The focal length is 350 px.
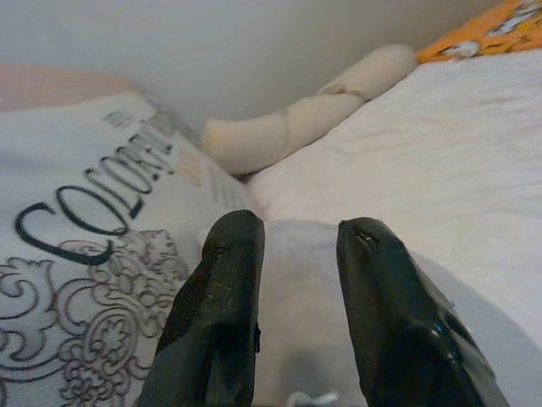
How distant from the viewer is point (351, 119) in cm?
105.6

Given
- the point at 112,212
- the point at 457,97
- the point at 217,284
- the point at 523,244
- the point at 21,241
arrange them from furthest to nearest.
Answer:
1. the point at 457,97
2. the point at 523,244
3. the point at 112,212
4. the point at 21,241
5. the point at 217,284

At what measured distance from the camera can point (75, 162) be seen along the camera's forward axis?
0.29m

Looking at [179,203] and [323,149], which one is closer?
[179,203]

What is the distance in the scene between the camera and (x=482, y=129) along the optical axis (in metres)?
0.66

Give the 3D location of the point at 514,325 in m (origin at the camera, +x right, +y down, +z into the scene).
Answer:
(0.228, 0.114, 0.329)

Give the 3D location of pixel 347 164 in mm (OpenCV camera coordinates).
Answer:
(176, -96, 831)

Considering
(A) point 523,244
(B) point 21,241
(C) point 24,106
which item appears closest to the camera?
(B) point 21,241

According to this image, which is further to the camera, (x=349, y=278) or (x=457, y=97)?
(x=457, y=97)

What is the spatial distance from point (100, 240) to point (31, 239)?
0.04 metres

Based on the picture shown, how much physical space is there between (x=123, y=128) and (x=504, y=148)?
0.60 meters

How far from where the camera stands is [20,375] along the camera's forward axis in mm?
137

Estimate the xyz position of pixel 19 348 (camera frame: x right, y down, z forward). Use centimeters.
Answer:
(-10.5, 5.9, 14.3)

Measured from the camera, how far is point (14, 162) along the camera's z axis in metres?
0.24

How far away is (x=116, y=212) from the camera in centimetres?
26.9

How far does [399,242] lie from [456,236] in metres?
0.44

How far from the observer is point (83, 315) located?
0.566 feet

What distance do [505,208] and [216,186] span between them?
1.343 ft

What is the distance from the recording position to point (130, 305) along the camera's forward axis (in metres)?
0.20

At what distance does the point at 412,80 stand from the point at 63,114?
1.00 meters

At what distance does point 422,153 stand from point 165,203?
1.789 ft

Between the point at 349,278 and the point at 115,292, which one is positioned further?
the point at 115,292

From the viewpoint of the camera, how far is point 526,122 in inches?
23.67
